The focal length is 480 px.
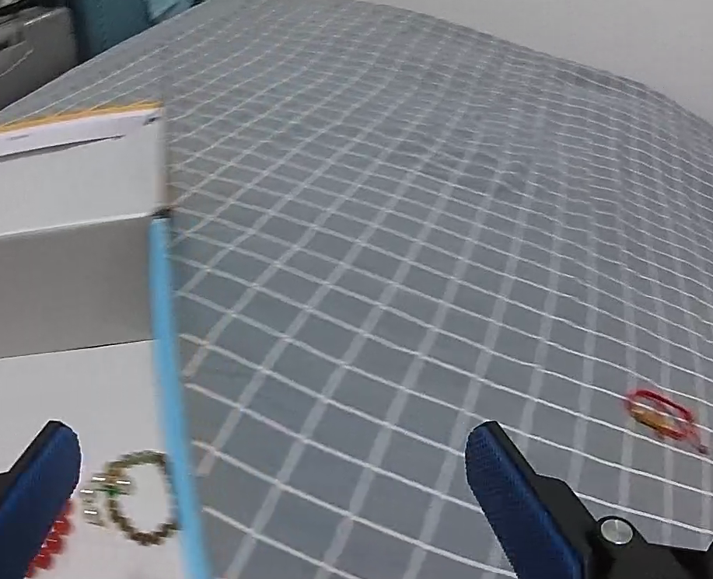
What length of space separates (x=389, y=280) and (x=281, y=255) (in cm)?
10.5

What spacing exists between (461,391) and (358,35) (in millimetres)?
840

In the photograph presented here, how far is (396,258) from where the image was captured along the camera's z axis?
47.3 cm

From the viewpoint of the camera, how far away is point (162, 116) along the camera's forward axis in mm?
470

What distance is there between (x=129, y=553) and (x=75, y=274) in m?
0.187

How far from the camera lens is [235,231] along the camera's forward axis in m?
0.467

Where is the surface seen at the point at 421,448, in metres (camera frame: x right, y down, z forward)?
(0.048, 0.110, 0.322)

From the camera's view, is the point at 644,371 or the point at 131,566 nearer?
the point at 131,566

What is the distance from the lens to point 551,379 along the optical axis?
389 millimetres

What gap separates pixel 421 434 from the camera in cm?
33.1

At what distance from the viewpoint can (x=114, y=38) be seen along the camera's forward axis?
2.892 ft

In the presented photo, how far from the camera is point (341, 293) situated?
424 millimetres

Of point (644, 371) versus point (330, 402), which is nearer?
point (330, 402)

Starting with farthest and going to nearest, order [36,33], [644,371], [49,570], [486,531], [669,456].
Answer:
[36,33]
[644,371]
[669,456]
[486,531]
[49,570]

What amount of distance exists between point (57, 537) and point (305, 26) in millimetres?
1029

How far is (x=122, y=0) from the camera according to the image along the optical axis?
2.786 feet

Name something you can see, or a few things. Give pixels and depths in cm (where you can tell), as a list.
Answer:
- grey checked bedspread (420, 256): 48.4 cm
- loose red bracelet (660, 410)

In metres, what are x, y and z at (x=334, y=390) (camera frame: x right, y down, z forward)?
(-0.015, 0.074, 0.347)
